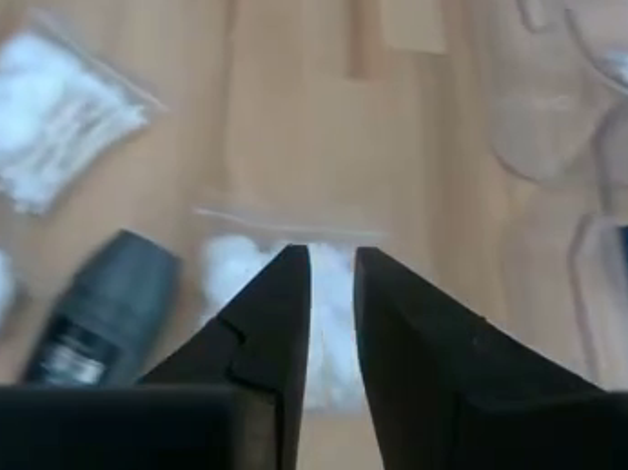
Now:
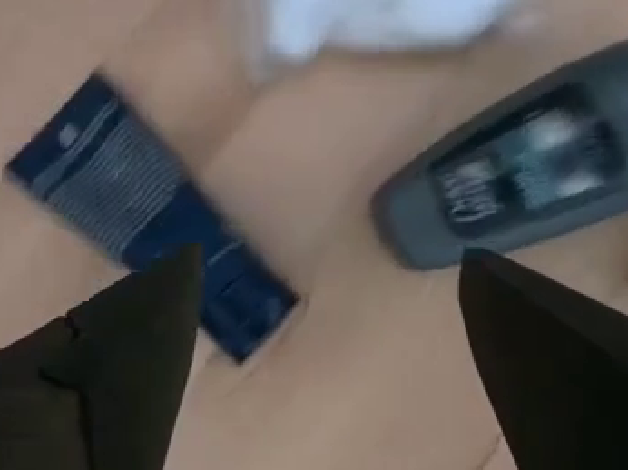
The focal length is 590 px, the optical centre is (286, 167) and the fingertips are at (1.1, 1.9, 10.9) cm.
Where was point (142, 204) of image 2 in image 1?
out of view
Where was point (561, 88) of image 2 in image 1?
[57, 321]
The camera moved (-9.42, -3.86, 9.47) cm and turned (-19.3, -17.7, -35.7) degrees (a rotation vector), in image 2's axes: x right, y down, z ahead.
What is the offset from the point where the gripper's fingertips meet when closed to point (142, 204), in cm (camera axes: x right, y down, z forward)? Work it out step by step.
In image 1: out of view, so can't triangulate
Depth by eye ≈ 18.0 cm
Right of the camera = (x − centre x) × depth ÷ focal length = (142 − 286) × 18.0 ÷ 590 = -4.4 cm
Down from the camera = (y − centre y) × depth ÷ focal length = (204 − 167) × 18.0 ÷ 590 = 1.1 cm
Offset = (right, down, depth) − fingertips = (-4.4, 1.1, 18.0) − (1.1, 1.9, 10.9) = (-5.5, -0.8, 7.1) cm
Between the fingers? no
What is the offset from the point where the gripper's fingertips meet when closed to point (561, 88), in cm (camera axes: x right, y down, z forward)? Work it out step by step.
In image 1: (57, 321)
Lens distortion: small
Corrected for the turn = (57, 321) rotated by (19.3, 17.7, 35.7) degrees = (256, 29)
Shift in x = 256 − 561 = -305 px
Pixels from centre = 256 − 286 = -30 px
Depth = (focal length × move right − pixels from centre × move ahead) ÷ shift = (590 × (-9.42) − (-30) × 9.47) ÷ (-305) = (-5557.8 − (-284.1)) ÷ (-305) = -5273.7 ÷ (-305) = 17.3 cm
Right of the camera = (x − centre x) × depth ÷ focal length = (561 − 286) × 17.3 ÷ 590 = 8.1 cm
Down from the camera = (y − centre y) × depth ÷ focal length = (88 − 167) × 17.3 ÷ 590 = -2.3 cm
Offset = (right, down, depth) − fingertips = (8.1, -2.3, 17.3) − (1.1, 1.9, 10.9) = (7.0, -4.2, 6.4) cm
Between the fingers? no
